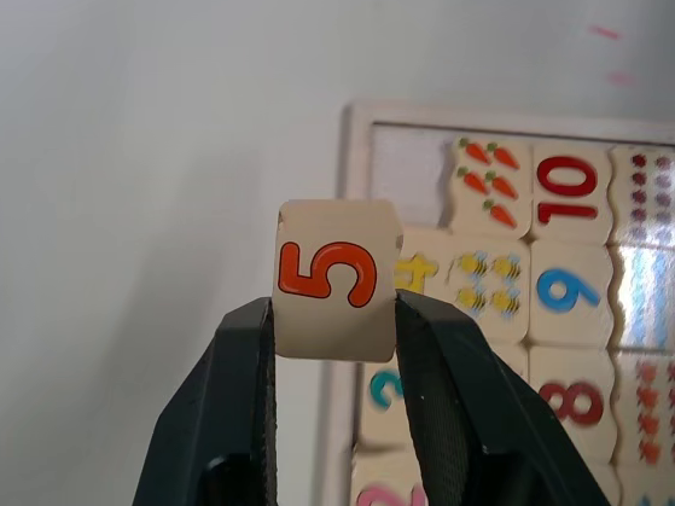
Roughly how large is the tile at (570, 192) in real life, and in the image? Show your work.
Real size ≈ 2.5 cm
Edges: (534, 191), (606, 193)
Size in pixels = √((606 − 534)² + (193 − 191)²) = 72 px
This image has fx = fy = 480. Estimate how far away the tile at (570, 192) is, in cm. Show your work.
Depth = focal length × real size / size in pixels = 480 × 2.5 / 72 = 16.7 cm
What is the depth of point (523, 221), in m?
0.164
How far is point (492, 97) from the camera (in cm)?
17.6
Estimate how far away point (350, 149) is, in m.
0.173
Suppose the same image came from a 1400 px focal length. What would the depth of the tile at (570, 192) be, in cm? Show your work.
Depth = focal length × real size / size in pixels = 1400 × 2.5 / 72 = 48.6 cm
